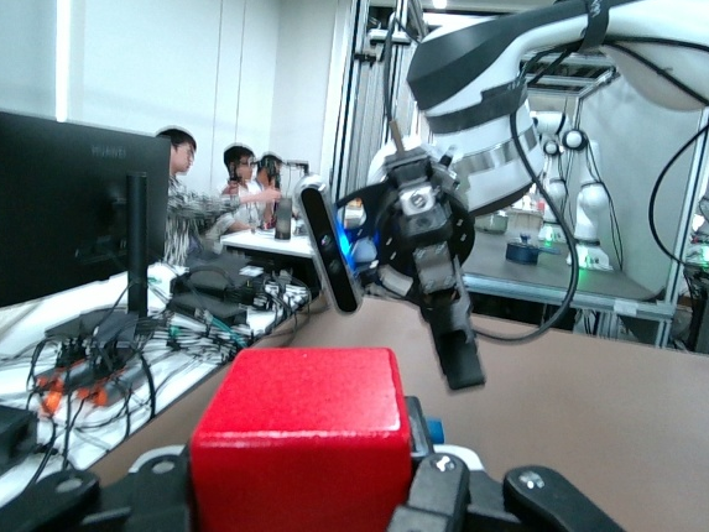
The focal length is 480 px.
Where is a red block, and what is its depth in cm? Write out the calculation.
Pixel: (301, 439)
Endpoints: (191, 440), (410, 440)
Apparent size = 410 - 191 = 219 px
True size ≈ 5.0 cm
Distance from the camera = focal length · true size / apparent size = 480 · 5.0 / 219 = 11.0 cm
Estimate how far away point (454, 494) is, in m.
0.102
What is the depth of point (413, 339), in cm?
114.1
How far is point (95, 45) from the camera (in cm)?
292.9
